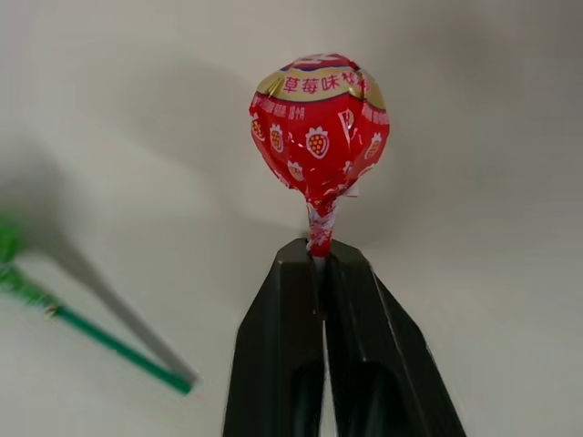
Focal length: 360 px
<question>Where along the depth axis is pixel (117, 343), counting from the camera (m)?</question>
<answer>Roughly 0.12 metres.</answer>
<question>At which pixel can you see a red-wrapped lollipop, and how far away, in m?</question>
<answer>(319, 127), 0.07 metres</answer>
